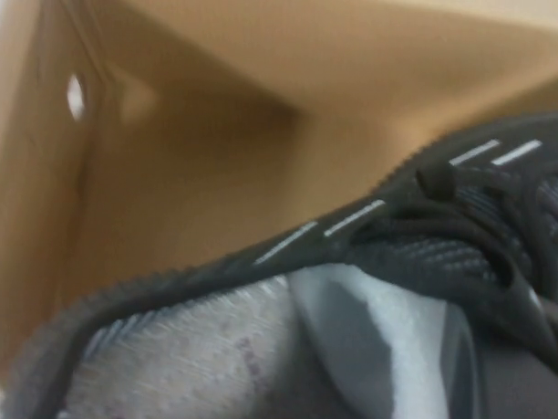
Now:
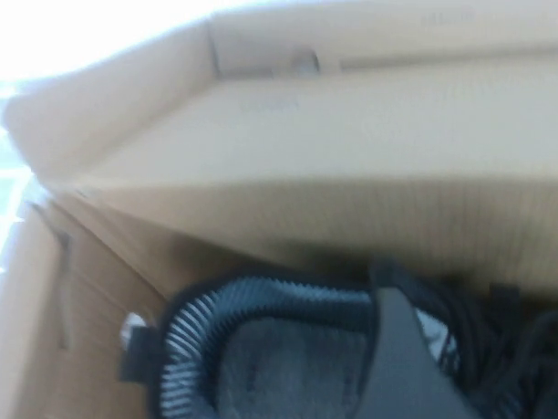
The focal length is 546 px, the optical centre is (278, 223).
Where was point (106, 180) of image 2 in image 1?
out of view
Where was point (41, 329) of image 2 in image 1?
[33, 70]
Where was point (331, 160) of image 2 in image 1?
out of view
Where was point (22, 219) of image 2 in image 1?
out of view
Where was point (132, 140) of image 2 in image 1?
out of view
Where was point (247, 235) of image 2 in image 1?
[188, 30]
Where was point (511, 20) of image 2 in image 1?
out of view
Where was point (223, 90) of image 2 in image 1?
out of view
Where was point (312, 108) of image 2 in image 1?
out of view
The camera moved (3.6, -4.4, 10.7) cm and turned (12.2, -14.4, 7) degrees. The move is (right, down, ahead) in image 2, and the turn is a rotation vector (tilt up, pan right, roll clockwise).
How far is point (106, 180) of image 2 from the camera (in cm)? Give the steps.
Same point in image 1: out of view, so can't triangulate
Depth by eye ~ 21.8 cm
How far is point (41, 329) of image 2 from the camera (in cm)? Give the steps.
Same point in image 1: (33, 70)
Lens distortion: small
Corrected for the turn = (33, 70) rotated by (-12.2, 14.4, -7) degrees = (181, 217)
Disparity in x = 181 - 41 = 140 px
Pixels from centre = 181 - 278 = -97 px
Depth = (focal length * move right - pixels from centre * move ahead) / disparity = (546 * 3.6 - (-97) * 10.7) / 140 = (1965.6 - (-1037.9)) / 140 = 3003.5 / 140 = 21.5 cm
